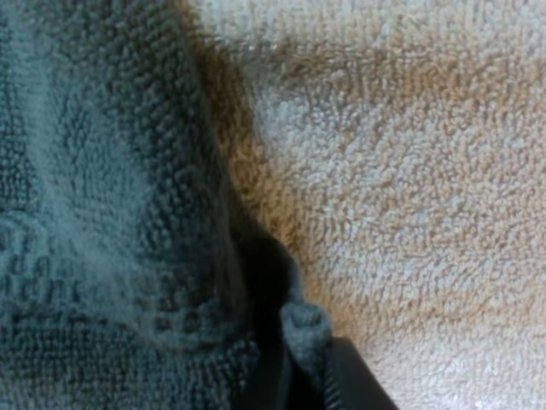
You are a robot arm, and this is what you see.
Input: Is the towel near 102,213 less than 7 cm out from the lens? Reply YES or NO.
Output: NO
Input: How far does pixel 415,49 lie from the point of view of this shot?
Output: 13.2 cm
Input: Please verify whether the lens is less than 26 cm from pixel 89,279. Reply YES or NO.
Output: YES
